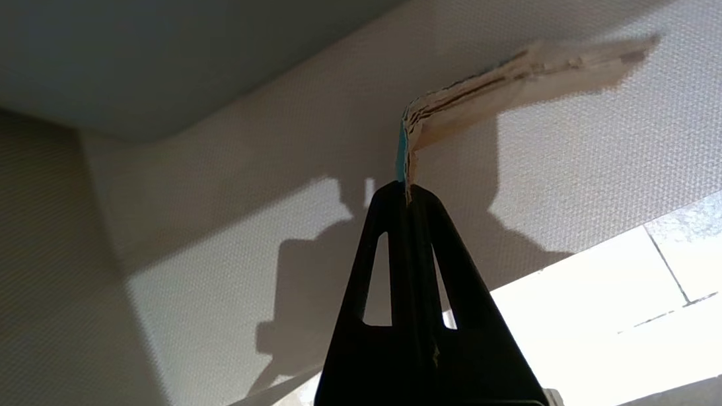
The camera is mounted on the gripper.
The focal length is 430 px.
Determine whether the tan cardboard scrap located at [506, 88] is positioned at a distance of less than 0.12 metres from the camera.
no
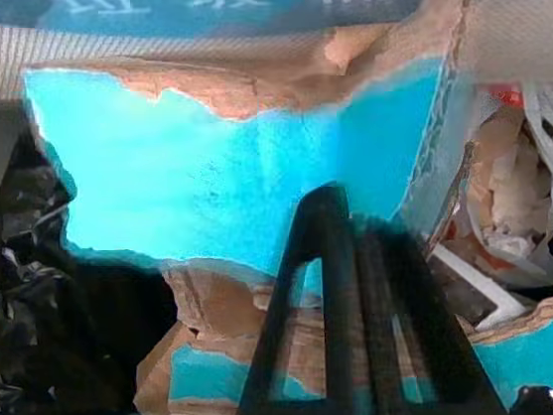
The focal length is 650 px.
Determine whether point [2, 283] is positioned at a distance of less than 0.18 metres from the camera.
no
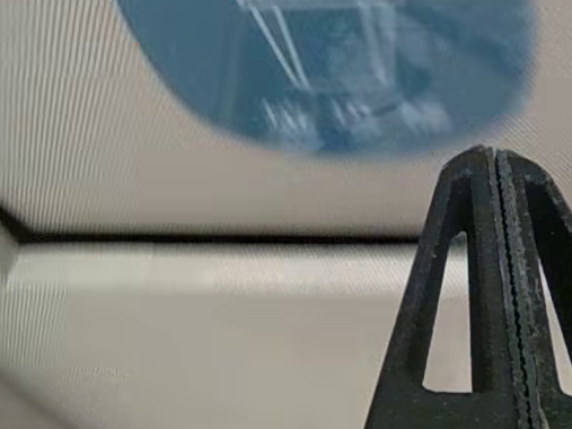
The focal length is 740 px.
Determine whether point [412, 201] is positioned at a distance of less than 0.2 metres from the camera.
no
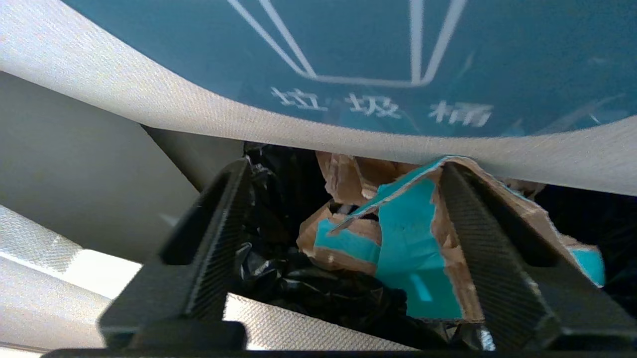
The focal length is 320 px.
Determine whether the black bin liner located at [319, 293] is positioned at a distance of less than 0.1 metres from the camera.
no
